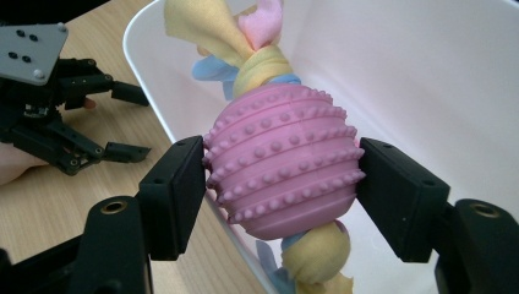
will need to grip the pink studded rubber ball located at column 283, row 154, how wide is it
5.3 centimetres
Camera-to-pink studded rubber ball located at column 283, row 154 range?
7.9 centimetres
